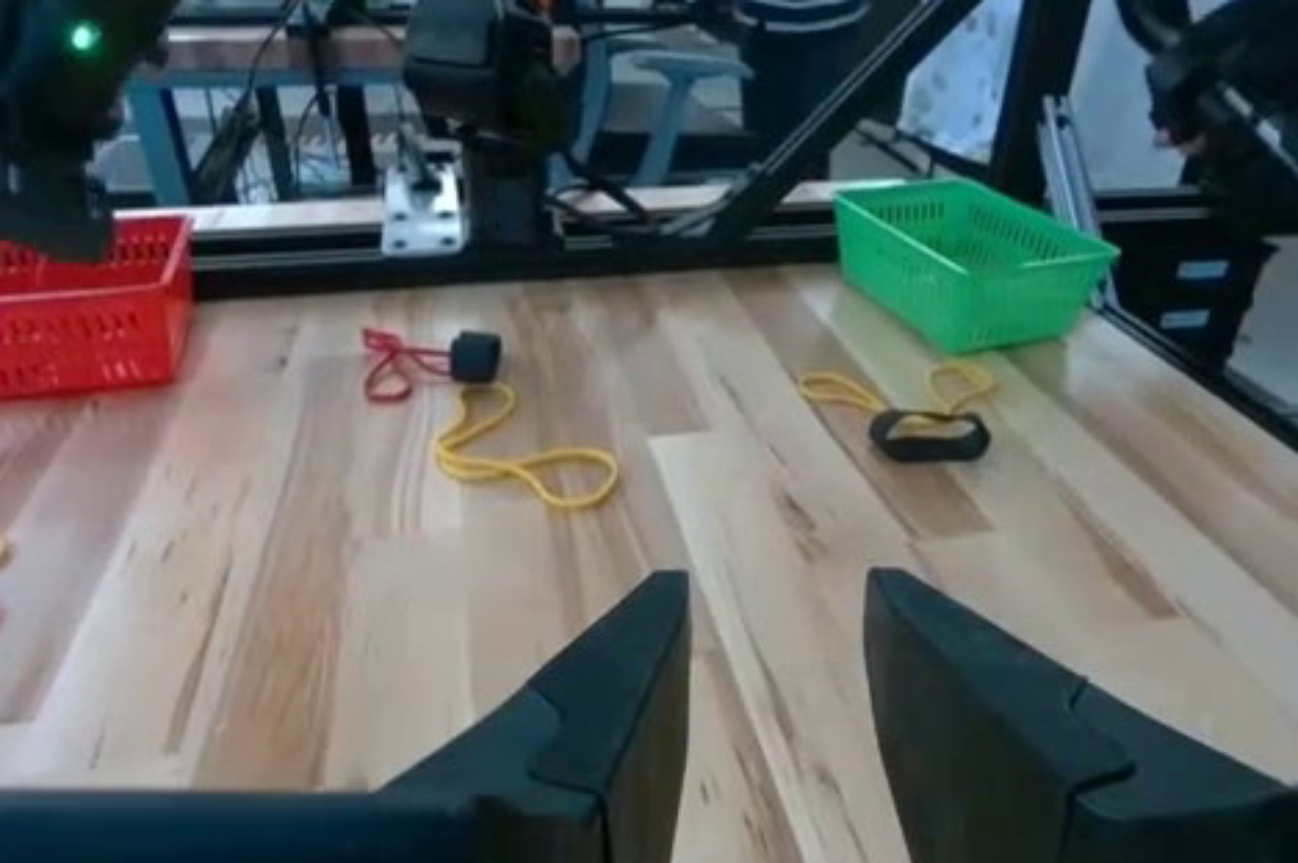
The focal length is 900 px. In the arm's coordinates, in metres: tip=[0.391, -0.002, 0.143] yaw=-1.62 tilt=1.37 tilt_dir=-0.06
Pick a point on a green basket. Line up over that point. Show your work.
Green basket: pixel (967, 280)
Spot straight below the gripper: below the picture
Gap right in the picture: about 0.132 m
Gap up in the picture: about 0.378 m
Picture right, in the arm's axes = (cos(yaw), sin(yaw)) = (cos(-1.62), sin(-1.62)) = (-0.049, -0.999)
Picture up, in the arm's axes = (-sin(yaw), cos(yaw)) = (0.999, -0.049)
Move = gap right * picture right + gap up * picture up = 0.132 * (-0.049, -0.999) + 0.378 * (0.999, -0.049) = (0.371, -0.150) m
New position = tip + move = (0.391, -0.002) + (0.371, -0.150) = (0.762, -0.152) m
Length of the move = sqrt(0.371^2 + (-0.150)^2) = 0.400 m
Lined up already (within 0.02 m)? 0.400 >= 0.02, so no
